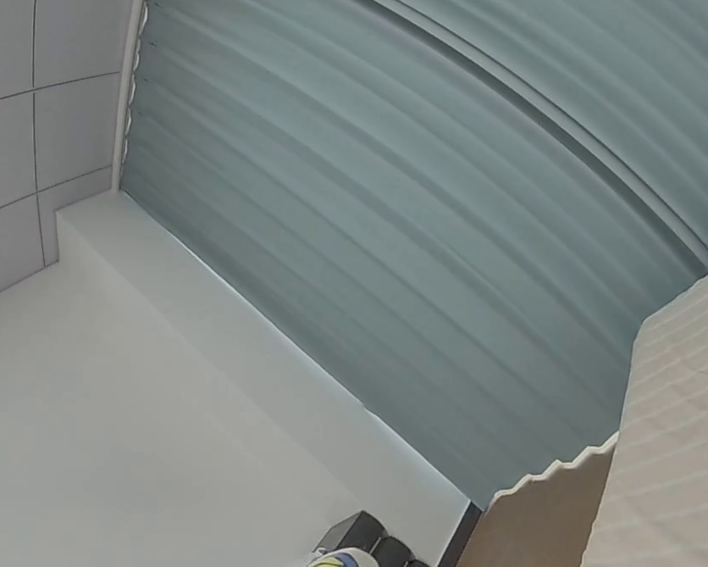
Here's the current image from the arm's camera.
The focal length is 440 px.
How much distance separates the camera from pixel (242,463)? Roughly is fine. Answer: I'd say 2.1 m.
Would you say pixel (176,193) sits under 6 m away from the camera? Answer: Yes.
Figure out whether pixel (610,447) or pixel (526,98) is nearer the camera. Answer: It looks like pixel (526,98) is nearer.
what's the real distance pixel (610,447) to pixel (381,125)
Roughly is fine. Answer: My estimate is 1.6 m.
